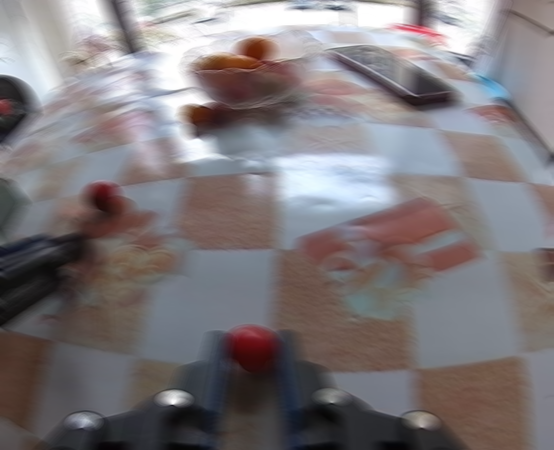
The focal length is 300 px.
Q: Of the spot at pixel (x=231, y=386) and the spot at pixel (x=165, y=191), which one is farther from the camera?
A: the spot at pixel (x=165, y=191)
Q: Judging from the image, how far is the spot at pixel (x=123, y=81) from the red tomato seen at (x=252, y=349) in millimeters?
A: ~481 mm
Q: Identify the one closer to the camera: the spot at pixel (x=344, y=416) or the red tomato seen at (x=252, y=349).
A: the spot at pixel (x=344, y=416)
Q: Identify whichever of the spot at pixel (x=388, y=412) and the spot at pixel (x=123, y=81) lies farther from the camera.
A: the spot at pixel (x=123, y=81)
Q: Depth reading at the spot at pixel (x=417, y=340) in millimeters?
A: ~120 mm
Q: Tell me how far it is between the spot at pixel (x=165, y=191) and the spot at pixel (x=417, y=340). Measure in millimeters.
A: ~182 mm
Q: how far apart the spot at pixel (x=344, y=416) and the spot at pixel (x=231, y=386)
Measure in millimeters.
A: ~68 mm
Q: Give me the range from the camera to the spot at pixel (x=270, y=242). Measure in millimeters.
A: ~162 mm
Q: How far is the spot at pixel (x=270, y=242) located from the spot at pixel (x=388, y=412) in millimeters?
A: ~104 mm
